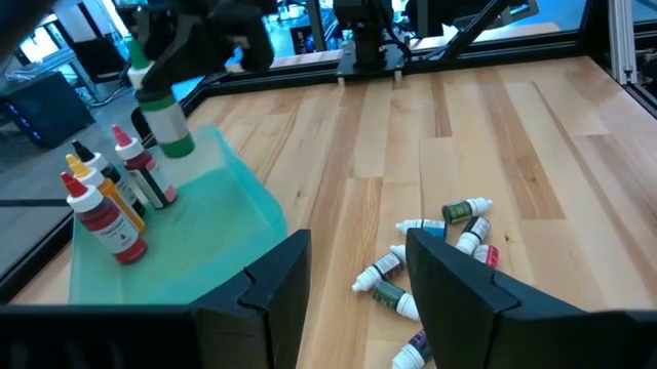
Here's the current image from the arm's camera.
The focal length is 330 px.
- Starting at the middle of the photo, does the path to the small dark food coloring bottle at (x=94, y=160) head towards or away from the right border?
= away from
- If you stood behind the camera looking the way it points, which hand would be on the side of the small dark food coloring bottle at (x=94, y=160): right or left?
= left
